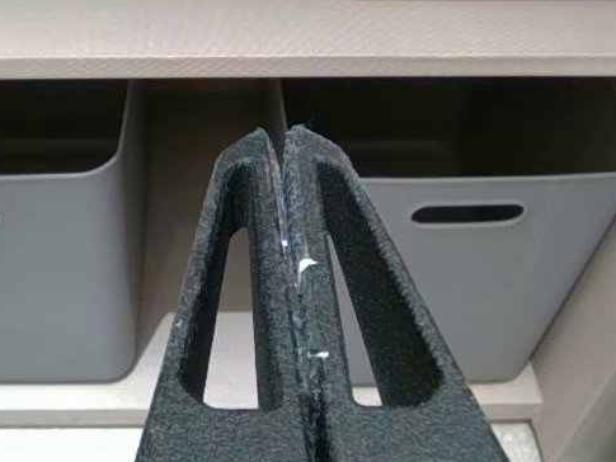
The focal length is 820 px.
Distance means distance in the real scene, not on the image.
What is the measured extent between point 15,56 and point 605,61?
34.9 cm

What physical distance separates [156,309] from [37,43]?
14.97 inches

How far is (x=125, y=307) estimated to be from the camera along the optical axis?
0.694 m

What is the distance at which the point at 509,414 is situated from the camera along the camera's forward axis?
2.813 feet

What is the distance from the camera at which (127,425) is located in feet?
2.607

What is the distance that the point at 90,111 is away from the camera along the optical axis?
2.837 ft

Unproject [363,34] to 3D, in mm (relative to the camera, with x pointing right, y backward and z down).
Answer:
(32, -497, -118)

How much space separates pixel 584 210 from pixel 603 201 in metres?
0.015

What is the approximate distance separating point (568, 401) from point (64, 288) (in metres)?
0.466

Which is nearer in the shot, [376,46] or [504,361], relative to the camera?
[376,46]

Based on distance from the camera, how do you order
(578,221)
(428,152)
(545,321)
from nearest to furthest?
1. (578,221)
2. (545,321)
3. (428,152)

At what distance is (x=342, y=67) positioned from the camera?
488 mm

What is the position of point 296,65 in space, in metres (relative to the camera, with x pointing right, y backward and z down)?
(-0.008, -0.484, -0.098)

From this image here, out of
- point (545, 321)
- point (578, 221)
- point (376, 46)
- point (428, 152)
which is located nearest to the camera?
point (376, 46)

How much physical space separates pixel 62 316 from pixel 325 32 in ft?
1.131

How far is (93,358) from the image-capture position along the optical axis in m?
0.741

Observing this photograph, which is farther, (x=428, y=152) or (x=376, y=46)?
(x=428, y=152)

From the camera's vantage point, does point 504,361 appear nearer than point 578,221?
No

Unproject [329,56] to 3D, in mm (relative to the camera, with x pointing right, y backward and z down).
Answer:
(11, -483, -102)

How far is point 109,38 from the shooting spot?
47.4cm

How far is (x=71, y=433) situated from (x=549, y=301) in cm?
45.8

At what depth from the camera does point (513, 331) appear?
0.772 meters

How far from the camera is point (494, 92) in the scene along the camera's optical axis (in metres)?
0.855
